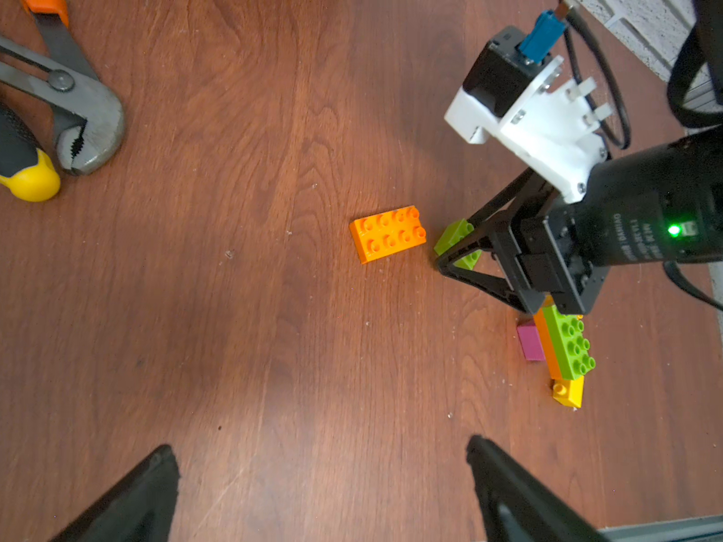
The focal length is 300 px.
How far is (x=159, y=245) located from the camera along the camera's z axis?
0.573 ft

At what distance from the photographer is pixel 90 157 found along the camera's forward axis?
153 mm

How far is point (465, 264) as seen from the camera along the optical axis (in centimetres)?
27.0

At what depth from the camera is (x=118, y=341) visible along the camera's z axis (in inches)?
6.12

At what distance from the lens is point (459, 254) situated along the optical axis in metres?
0.253

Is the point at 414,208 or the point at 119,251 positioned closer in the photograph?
the point at 119,251

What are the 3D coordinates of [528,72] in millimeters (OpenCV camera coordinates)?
(89, -100, 178)

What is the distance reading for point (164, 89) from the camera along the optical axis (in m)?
0.193

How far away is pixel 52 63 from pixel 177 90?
0.210 feet

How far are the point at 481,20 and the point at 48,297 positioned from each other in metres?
0.503

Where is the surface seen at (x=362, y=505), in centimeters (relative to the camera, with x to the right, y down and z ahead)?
(0.0, 15.3, 20.9)

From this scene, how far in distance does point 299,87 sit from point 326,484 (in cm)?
28.0

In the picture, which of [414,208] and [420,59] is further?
[420,59]

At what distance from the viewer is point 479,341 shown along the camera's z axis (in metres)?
0.289

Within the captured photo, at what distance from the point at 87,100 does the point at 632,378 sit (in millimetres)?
578

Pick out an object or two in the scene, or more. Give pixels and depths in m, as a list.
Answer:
- yellow brick (568, 392): 0.322 m
- pink brick (529, 343): 0.318 m
- long lime green brick (568, 344): 0.311 m

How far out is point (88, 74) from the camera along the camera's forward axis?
16.4 centimetres

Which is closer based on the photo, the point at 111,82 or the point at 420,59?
the point at 111,82
